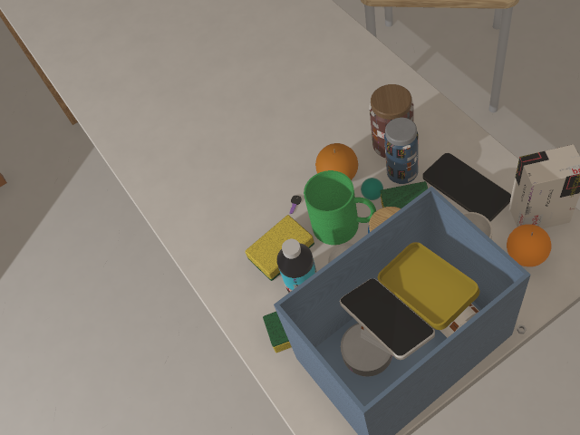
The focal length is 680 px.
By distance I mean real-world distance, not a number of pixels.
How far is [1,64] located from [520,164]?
220.8cm

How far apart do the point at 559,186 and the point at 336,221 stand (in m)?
0.374

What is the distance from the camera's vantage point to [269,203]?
1.328 metres

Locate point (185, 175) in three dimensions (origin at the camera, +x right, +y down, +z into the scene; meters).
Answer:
(-0.212, -0.086, 1.397)

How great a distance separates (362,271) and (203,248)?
362 mm

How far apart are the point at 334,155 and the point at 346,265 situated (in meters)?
0.315

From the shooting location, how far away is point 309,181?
1201 mm

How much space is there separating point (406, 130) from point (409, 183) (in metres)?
0.136

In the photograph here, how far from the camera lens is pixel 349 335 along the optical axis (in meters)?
1.118

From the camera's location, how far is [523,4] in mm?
2413

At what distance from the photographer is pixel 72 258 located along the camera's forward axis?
214.0cm

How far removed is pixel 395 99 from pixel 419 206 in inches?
11.24

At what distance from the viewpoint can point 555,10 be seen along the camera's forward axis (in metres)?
2.374

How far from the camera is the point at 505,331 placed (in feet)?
3.487

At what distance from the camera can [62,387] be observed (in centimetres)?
191.8

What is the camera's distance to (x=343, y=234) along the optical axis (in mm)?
1230

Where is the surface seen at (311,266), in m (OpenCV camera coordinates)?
(0.036, 0.083, 1.146)

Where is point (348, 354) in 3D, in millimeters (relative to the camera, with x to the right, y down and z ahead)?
(95, 222, 1101)
